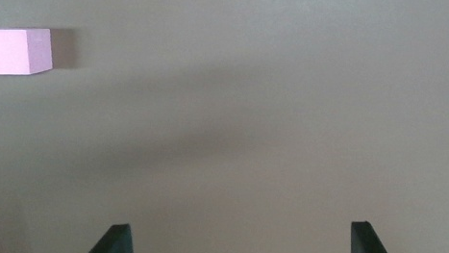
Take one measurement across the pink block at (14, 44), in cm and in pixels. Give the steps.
True size ≈ 5.9 cm
Edges: (14, 29), (14, 74)
Size in pixels = 74 − 29 = 45 px
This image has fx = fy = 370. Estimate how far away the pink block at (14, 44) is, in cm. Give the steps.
Depth = focal length × true size ÷ size in pixels = 370 × 5.9 ÷ 45 = 48.5 cm
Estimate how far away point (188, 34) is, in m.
0.543
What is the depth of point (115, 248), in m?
0.134
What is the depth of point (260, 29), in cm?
54.5
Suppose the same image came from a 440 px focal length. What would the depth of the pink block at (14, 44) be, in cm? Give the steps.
Depth = focal length × true size ÷ size in pixels = 440 × 5.9 ÷ 45 = 57.7 cm
